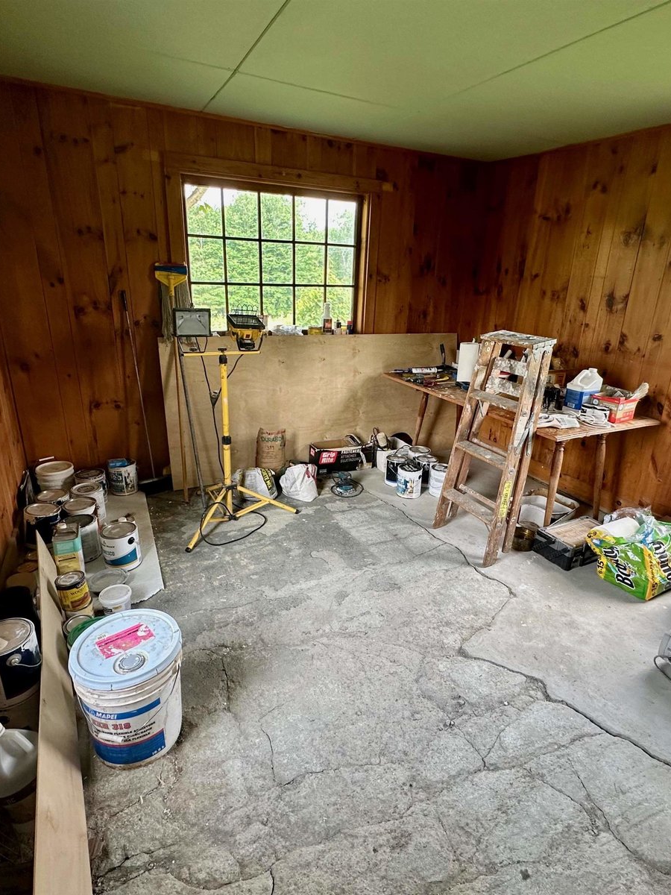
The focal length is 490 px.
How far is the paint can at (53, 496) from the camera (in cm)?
271.1
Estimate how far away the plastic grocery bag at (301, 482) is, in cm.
338.7
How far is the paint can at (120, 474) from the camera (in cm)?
325.6
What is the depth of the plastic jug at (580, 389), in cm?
306.1
